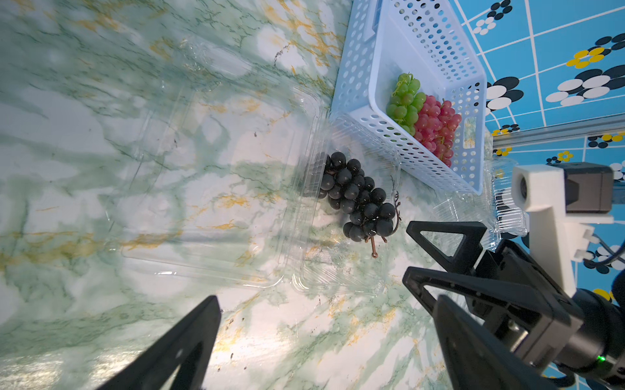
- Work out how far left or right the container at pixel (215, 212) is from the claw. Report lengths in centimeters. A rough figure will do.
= left: 10
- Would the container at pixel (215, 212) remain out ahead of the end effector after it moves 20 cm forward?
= no
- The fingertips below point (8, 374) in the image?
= no
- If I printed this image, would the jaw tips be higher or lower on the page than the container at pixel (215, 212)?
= lower
